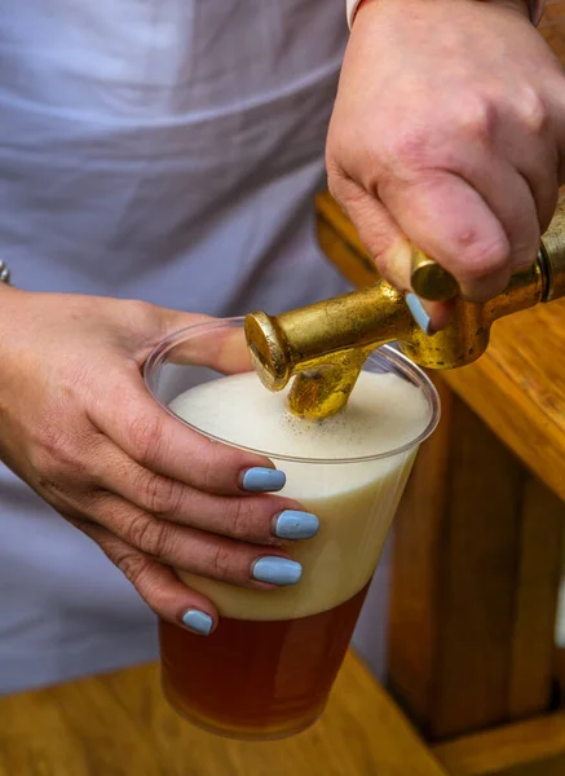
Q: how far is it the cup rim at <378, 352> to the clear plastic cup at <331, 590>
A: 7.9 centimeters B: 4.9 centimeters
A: A
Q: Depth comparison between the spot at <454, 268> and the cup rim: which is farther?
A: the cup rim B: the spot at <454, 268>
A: A
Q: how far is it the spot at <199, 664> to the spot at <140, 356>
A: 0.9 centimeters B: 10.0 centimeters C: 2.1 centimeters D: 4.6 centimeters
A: B
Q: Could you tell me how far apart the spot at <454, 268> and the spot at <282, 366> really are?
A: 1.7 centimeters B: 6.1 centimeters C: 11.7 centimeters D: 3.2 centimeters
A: B
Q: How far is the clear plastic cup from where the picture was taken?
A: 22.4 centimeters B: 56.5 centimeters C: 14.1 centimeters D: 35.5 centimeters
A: B
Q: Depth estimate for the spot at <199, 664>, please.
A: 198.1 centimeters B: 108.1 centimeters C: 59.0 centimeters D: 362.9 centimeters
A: C
